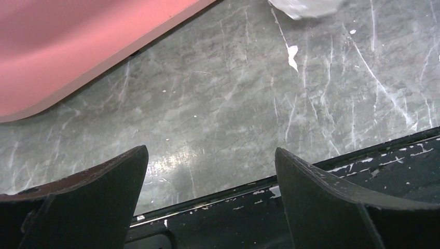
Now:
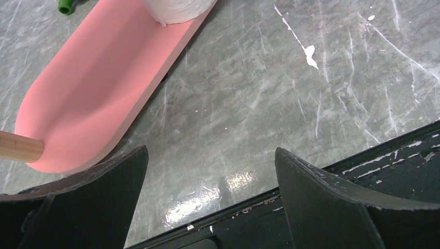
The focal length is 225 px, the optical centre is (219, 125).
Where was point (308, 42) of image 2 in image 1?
[293, 41]
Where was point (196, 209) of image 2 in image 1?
[152, 201]
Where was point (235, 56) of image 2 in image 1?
[215, 38]
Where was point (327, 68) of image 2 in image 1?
[306, 73]
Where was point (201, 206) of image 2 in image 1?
[157, 197]
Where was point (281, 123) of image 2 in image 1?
[254, 121]
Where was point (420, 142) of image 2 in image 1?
[371, 159]
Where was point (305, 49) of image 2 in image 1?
[288, 47]
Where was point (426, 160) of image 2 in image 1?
[373, 176]
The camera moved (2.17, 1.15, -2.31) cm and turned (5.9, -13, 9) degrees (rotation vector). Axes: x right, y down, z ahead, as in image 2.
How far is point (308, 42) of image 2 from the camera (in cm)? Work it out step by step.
Same point in image 1: (293, 41)
Lens distortion: small
Corrected for the turn = (293, 41) rotated by (-5.9, 13, -9) degrees = (337, 44)
Shift in x = 337 - 308 = 29 px
Pixels from centre = 337 - 219 = 118 px
Depth = (focal length * move right - pixels from centre * move ahead) / shift = (225 * 2.17 - 118 * (-2.31)) / 29 = (488.25 - (-272.58)) / 29 = 760.83 / 29 = 26.2 cm
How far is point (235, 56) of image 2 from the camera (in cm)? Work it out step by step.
Same point in image 1: (215, 38)
Lens distortion: small
Corrected for the turn = (215, 38) rotated by (-5.9, 13, -9) degrees = (254, 60)
Shift in x = 254 - 235 = 19 px
Pixels from centre = 254 - 219 = 35 px
Depth = (focal length * move right - pixels from centre * move ahead) / shift = (225 * 2.17 - 35 * (-2.31)) / 19 = (488.25 - (-80.85)) / 19 = 569.1 / 19 = 30.0 cm
